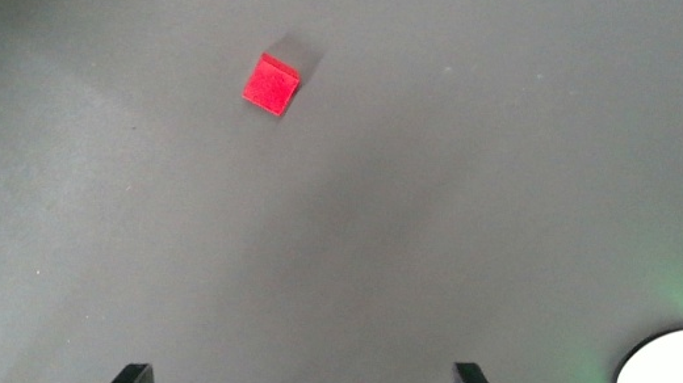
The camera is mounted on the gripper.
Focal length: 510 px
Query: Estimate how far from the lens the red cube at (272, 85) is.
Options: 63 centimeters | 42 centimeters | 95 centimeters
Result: 42 centimeters
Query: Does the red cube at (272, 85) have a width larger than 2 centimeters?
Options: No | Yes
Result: Yes
